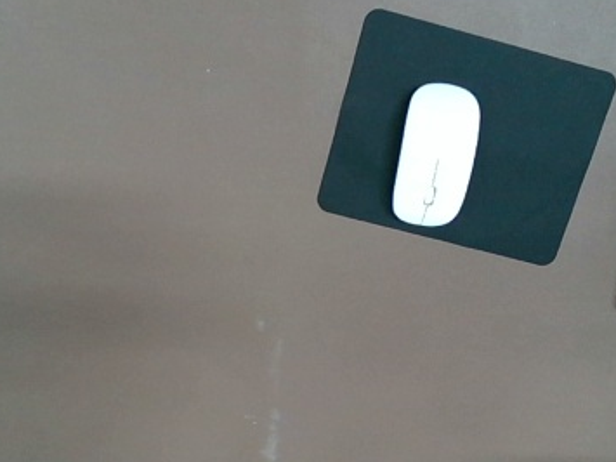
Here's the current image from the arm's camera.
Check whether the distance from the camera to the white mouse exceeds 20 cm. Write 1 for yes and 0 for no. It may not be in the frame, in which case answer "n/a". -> 1
